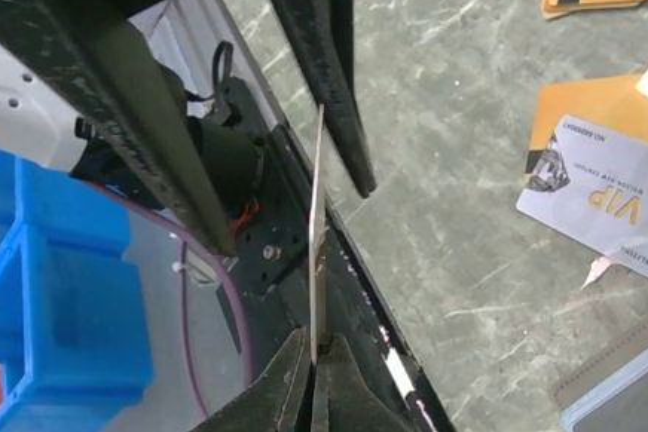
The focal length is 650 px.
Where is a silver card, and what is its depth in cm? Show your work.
Pixel: (616, 201)
Edges: (589, 248), (644, 143)
Size in pixels = sqrt((644 - 589)^2 + (248 - 143)^2) = 119 px
Real size: about 5.4 cm
Depth = focal length * real size / size in pixels = 650 * 5.4 / 119 = 29.5 cm
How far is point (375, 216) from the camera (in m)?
0.42
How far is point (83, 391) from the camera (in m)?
0.54
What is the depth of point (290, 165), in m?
0.49
